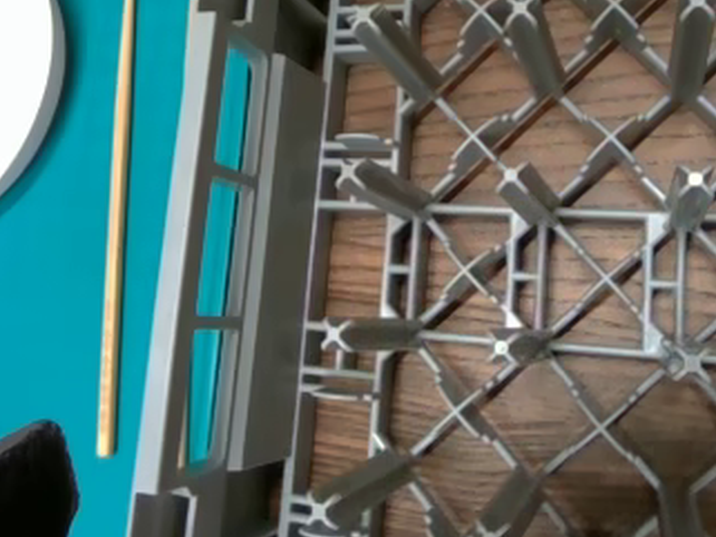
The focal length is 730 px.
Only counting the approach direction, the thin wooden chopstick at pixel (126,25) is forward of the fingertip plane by 12.2 inches.
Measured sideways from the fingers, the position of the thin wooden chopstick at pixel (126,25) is 6.1 inches to the left.
